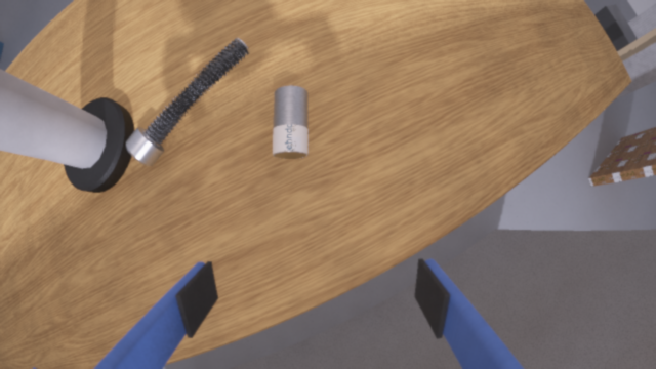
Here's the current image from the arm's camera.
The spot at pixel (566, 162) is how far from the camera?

Estimated at 102.8cm.

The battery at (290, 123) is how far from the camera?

Estimated at 19.0cm.

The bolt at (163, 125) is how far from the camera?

Estimated at 19.2cm.

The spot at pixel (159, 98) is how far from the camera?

Estimated at 21.5cm.

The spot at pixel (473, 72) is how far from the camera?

Estimated at 23.1cm.

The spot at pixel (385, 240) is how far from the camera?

Estimated at 20.9cm.

